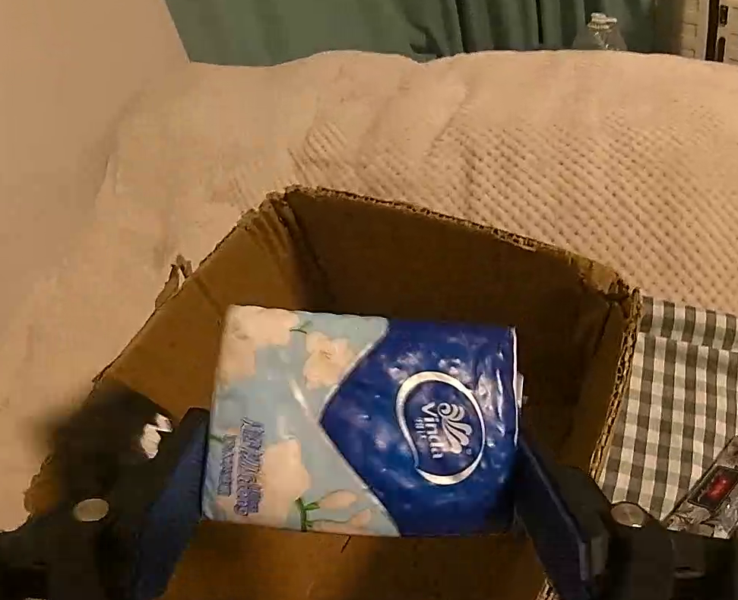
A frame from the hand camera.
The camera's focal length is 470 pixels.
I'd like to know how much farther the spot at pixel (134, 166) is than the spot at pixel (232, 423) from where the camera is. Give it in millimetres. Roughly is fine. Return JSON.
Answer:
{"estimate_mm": 525}
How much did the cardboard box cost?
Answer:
The photo can't show that.
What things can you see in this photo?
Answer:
There is a Vinda pack held by a gripper, an open cardboard box, a cream quilted cover, a checkered cloth, a green curtain and a clear bottle.
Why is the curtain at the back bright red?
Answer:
It isn't red; it's green.
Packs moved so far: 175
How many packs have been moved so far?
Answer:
175 packs
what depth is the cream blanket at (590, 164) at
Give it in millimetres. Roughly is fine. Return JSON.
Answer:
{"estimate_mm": 376}
